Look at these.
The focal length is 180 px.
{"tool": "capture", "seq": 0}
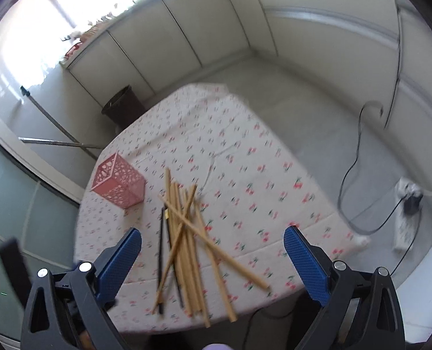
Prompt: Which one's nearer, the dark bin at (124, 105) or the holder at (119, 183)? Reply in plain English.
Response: the holder

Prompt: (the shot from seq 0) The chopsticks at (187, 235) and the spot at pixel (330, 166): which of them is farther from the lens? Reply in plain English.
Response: The spot at pixel (330, 166) is further.

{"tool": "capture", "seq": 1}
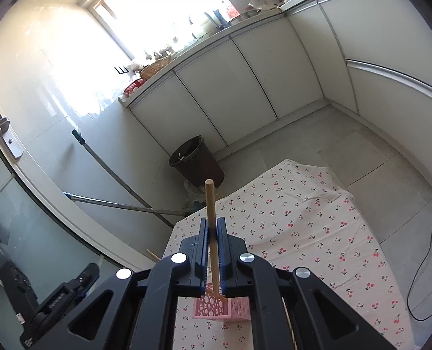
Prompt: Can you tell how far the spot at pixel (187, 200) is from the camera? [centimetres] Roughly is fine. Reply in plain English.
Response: Around 112cm.

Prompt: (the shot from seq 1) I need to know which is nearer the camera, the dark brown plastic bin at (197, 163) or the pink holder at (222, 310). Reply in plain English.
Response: The pink holder, it seems.

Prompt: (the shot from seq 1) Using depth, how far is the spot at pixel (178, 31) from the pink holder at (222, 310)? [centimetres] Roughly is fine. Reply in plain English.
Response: roughly 183cm

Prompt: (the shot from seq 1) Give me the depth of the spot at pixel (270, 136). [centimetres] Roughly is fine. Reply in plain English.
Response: Close to 121cm.

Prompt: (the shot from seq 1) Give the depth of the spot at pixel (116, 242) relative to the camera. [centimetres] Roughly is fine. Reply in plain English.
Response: 48cm or so.

